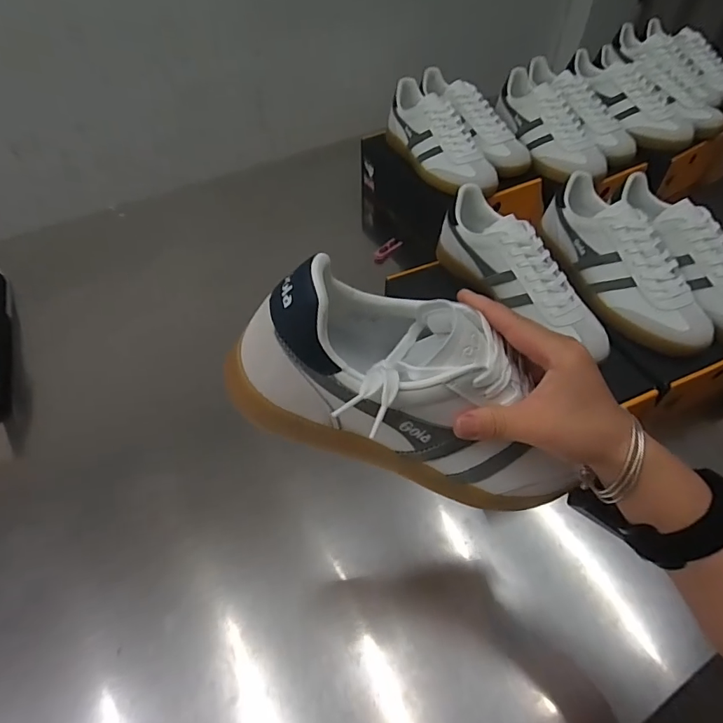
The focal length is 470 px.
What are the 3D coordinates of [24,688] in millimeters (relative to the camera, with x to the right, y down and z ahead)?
(-768, 745, 1071)

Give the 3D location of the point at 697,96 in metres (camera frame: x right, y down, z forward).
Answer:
(0.677, -0.534, 0.946)

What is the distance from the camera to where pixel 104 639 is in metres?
1.240

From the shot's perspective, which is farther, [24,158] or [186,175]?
[186,175]

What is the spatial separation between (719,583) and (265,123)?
239.9 centimetres

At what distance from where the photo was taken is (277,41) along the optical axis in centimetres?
209.2

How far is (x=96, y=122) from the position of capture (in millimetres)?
2115

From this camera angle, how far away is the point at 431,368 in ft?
0.846

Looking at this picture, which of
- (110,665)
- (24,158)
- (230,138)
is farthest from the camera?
(230,138)

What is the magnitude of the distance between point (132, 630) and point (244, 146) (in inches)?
79.54

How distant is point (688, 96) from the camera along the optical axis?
3.084 ft

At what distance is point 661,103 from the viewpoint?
0.908 metres

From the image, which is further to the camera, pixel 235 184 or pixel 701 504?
pixel 235 184

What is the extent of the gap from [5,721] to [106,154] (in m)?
2.128

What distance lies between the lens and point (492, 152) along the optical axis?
820 millimetres

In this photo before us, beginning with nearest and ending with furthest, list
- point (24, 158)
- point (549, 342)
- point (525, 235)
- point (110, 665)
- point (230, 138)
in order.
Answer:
1. point (549, 342)
2. point (525, 235)
3. point (110, 665)
4. point (24, 158)
5. point (230, 138)

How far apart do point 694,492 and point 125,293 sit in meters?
0.784

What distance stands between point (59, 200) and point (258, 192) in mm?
1331

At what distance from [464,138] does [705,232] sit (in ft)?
1.332

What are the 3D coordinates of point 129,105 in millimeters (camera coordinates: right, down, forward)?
(-1058, -1170, 2146)

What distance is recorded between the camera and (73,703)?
3.903ft

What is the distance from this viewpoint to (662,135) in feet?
2.917
